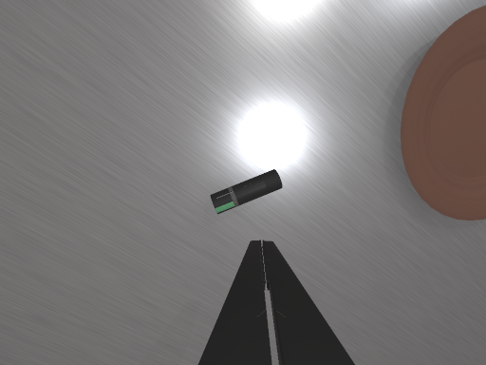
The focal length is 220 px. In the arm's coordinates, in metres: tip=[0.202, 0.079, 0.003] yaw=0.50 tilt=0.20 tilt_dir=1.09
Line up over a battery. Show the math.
Battery: pixel (246, 191)
Where the gripper would land: (240, 203)
Offset right in the picture ~ 0.004 m
Offset up in the picture ~ 0.012 m
Picture right, in the arm's axes = (cos(yaw), sin(yaw)) = (cos(0.50), sin(0.50)) = (0.878, 0.479)
Picture up, in the arm's axes = (-sin(yaw), cos(yaw)) = (-0.479, 0.878)
Move = offset right * picture right + offset up * picture up = 0.004 * (0.878, 0.479) + 0.012 * (-0.479, 0.878) = (-0.002, 0.012) m
Target = tip + move = (0.202, 0.079) + (-0.002, 0.012) = (0.200, 0.091) m
Distance to move = sqrt((-0.002)**2 + 0.012**2) = 0.012 m
Lined up to begin with (within 0.02 m)? 0.012 < 0.02, so yes
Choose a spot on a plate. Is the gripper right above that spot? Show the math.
Plate: pixel (449, 121)
Where the gripper would land: (240, 203)
Offset right in the picture ~ 0.239 m
Offset up in the picture ~ 0.086 m
Picture right, in the arm's axes = (cos(yaw), sin(yaw)) = (cos(0.50), sin(0.50)) = (0.878, 0.479)
Picture up, in the arm's axes = (-sin(yaw), cos(yaw)) = (-0.479, 0.878)
Move = offset right * picture right + offset up * picture up = 0.239 * (0.878, 0.479) + 0.086 * (-0.479, 0.878) = (0.169, 0.190) m
Target = tip + move = (0.202, 0.079) + (0.169, 0.190) = (0.371, 0.269) m
Distance to move = sqrt(0.169**2 + 0.190**2) = 0.254 m
Lined up (within 0.02 m)? 0.254 >= 0.02, so no
